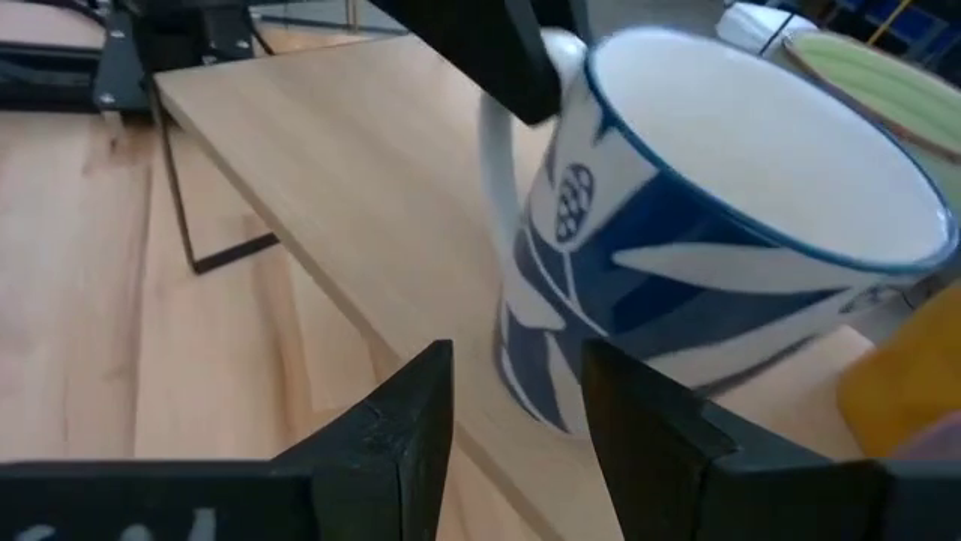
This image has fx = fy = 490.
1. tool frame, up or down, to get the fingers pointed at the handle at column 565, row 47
Up
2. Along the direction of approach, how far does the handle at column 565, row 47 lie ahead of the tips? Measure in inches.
1.7 in
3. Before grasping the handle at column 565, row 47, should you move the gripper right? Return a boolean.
True
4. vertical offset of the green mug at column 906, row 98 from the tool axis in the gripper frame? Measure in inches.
Up 2.1 in
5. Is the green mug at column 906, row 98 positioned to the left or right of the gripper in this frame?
Right
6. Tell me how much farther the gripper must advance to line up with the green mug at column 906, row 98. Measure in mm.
104 mm
